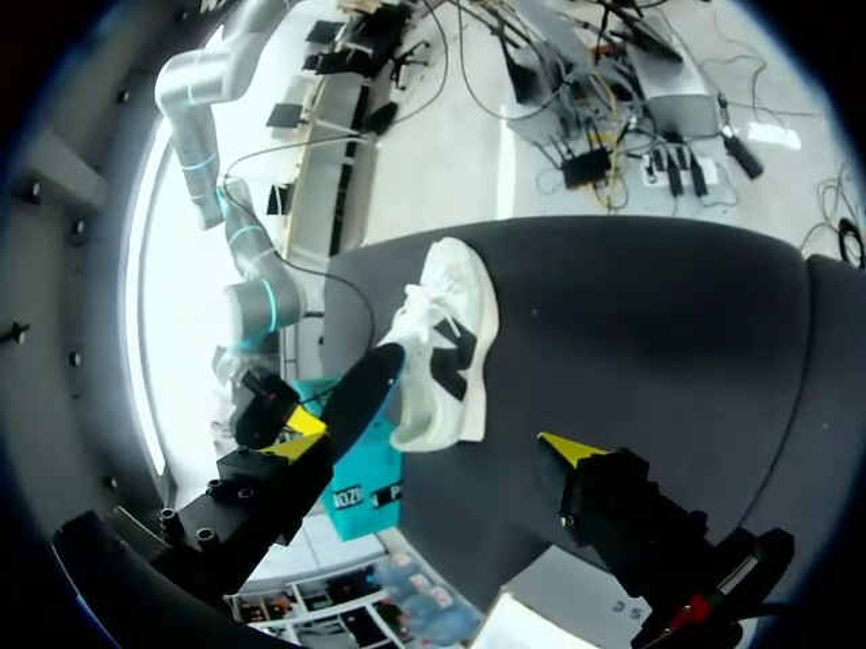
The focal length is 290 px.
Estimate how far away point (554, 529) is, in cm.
27.6
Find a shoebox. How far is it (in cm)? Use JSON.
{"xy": [361, 494], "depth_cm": 52.1}
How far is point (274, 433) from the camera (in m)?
0.33
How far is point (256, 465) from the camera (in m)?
0.07
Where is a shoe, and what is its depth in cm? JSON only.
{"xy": [447, 323], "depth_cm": 34.8}
